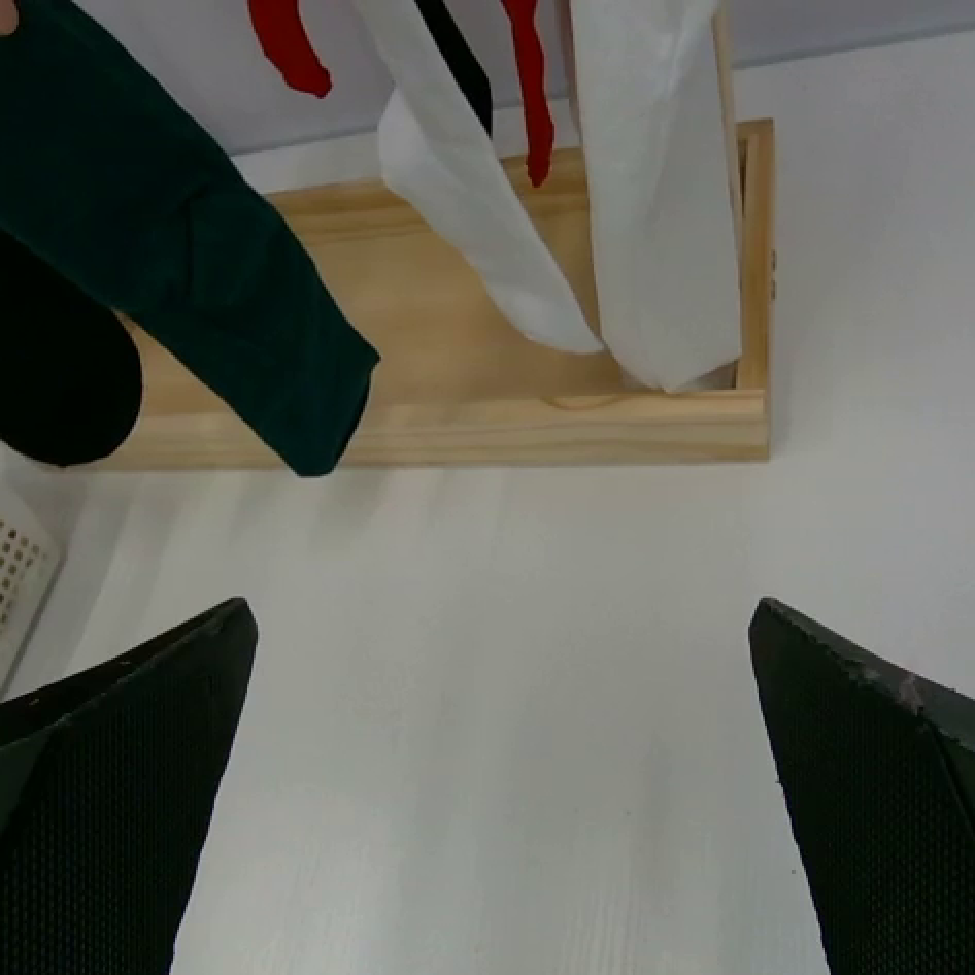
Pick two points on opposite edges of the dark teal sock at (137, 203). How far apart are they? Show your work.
Physical size ≈ 7.7 cm
Opposite edges: (74, 280), (200, 128)
Apparent size = √((200 - 74)² + (280 - 128)²) = 197 px
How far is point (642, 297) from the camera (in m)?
0.355
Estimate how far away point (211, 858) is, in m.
0.453
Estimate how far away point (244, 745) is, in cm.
48.2
